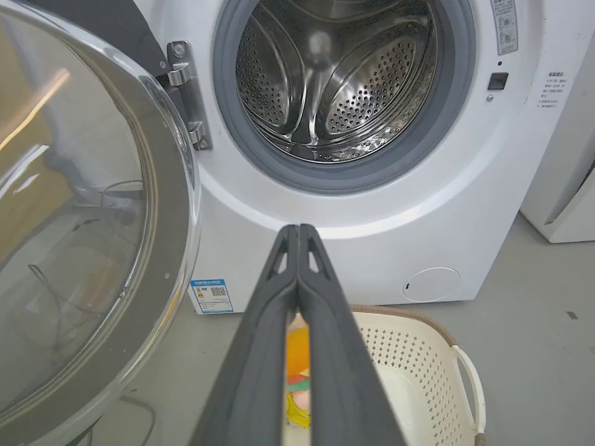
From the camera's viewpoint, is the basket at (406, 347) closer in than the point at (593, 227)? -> yes
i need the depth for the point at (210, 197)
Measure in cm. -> Roughly 47.5 centimeters.
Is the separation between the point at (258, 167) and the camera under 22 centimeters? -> no
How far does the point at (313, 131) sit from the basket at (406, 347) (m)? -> I get 0.561 meters.
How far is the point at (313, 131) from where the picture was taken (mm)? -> Approximately 804 millimeters.
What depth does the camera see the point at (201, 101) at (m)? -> It's 0.399 meters away.
